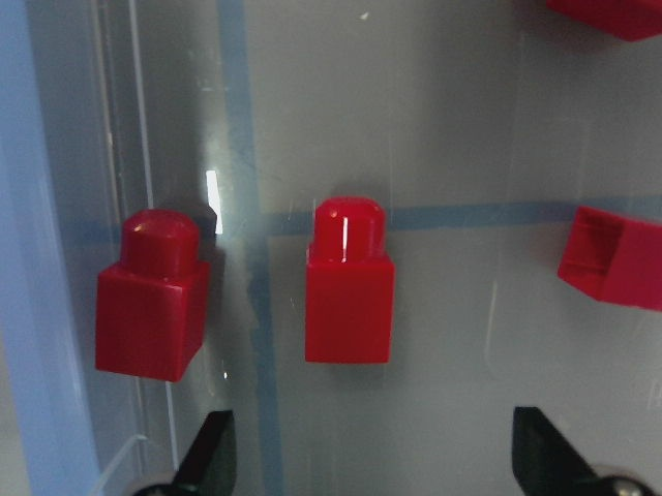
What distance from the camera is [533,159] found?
0.193 metres

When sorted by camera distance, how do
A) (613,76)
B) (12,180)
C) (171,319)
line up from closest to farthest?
1. (12,180)
2. (171,319)
3. (613,76)

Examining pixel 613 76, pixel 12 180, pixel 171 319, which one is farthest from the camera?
pixel 613 76

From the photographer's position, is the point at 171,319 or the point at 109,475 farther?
the point at 109,475

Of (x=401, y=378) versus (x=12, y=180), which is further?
(x=401, y=378)

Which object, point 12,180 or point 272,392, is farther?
point 272,392

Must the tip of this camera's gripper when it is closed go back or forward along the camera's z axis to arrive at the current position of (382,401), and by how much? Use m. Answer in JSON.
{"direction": "forward", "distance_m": 0.057}

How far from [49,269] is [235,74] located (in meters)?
0.094

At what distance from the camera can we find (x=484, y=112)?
0.616 feet

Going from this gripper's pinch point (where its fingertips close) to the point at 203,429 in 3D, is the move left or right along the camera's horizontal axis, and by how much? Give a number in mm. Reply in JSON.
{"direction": "left", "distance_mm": 49}

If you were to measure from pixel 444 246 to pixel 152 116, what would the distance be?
0.127 meters

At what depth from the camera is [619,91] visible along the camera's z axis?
187mm

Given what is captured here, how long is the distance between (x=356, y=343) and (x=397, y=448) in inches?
3.25

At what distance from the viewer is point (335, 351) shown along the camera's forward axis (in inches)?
6.70

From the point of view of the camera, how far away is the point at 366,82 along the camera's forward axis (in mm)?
183

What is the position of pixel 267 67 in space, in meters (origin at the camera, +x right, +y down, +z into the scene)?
(-0.025, -0.069, 0.180)

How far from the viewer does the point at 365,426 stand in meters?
0.219

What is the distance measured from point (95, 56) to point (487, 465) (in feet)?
0.790

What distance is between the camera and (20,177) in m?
0.135

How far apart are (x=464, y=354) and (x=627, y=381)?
0.078 metres

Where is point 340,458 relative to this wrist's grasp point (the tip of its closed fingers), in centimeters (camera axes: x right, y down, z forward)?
(-0.9, 3.9, 6.2)

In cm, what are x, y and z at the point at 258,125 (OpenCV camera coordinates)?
(-2.9, -4.8, 18.5)

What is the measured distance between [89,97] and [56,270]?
64mm

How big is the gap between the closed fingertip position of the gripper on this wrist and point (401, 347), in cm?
5.6

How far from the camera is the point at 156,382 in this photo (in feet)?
0.678

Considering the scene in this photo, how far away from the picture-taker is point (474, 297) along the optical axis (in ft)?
0.678

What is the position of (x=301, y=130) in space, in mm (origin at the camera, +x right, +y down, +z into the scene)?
(-13, -46, 187)
